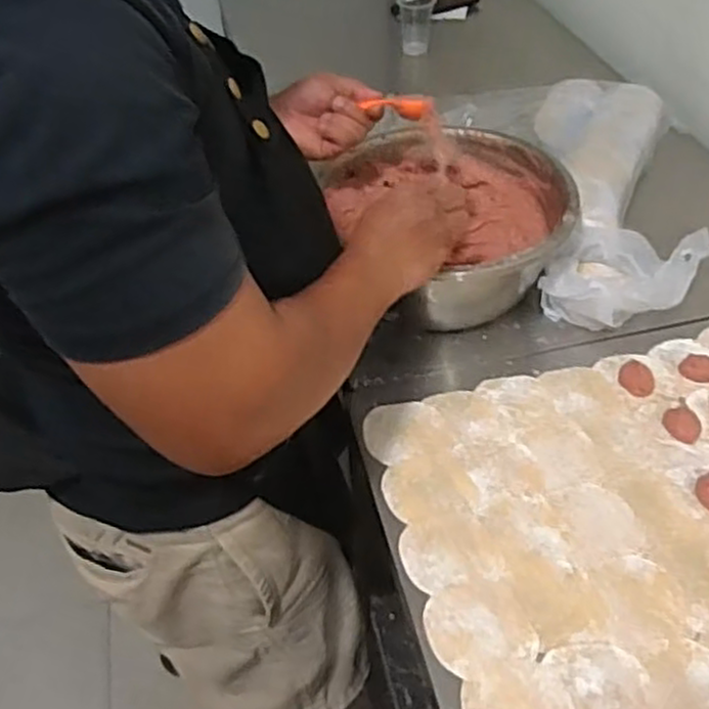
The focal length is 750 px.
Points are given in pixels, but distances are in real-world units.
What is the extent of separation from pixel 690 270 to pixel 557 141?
287mm

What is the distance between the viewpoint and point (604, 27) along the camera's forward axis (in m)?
1.296

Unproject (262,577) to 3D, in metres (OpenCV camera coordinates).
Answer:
(-0.090, 0.216, 0.728)

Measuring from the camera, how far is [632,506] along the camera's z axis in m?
0.686

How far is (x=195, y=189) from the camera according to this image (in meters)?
0.413

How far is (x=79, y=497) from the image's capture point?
681 mm

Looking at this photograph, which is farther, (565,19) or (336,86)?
(565,19)

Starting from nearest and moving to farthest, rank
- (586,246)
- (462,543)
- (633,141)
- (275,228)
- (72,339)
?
(72,339)
(275,228)
(462,543)
(586,246)
(633,141)

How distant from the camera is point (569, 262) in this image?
33.96 inches

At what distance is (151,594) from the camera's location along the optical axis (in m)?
0.735

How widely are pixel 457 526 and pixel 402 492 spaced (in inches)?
2.34

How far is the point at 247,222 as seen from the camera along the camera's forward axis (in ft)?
1.666

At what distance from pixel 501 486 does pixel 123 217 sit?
0.448m

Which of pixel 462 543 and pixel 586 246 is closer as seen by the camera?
pixel 462 543

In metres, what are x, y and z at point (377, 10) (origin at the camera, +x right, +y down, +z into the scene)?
(0.048, -0.755, 1.647)

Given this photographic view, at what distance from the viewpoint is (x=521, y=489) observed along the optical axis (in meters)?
0.692

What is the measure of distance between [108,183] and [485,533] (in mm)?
448

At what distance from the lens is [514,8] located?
1.457 metres

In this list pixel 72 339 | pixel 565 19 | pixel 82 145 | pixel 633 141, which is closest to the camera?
pixel 82 145

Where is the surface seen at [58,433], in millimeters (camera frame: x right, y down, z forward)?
(-260, 69, 650)

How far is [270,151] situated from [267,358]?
20.1cm

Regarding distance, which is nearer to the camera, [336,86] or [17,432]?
[17,432]

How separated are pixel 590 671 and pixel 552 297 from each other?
39.2cm
